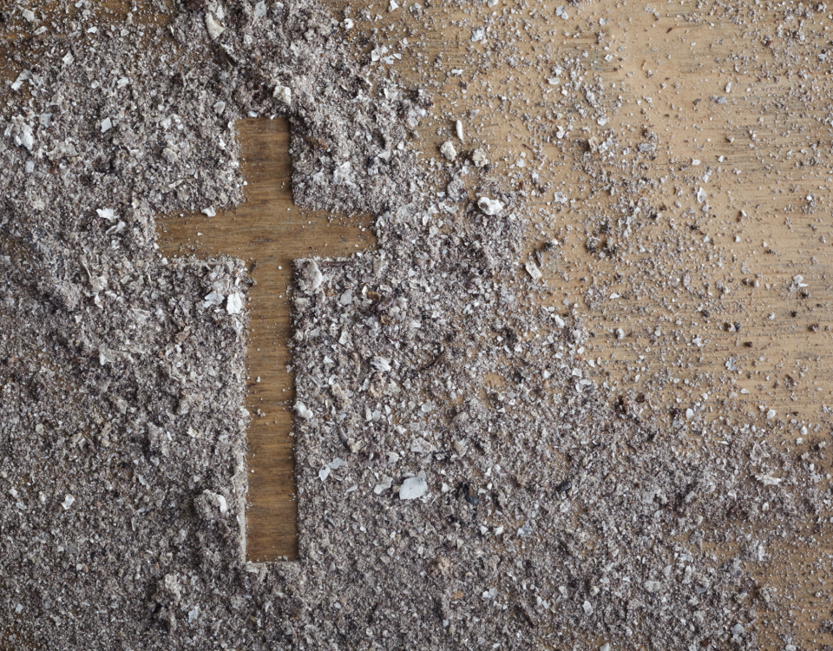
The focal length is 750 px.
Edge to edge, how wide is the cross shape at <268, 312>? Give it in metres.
0.05m.
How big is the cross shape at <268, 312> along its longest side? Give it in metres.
0.10m.
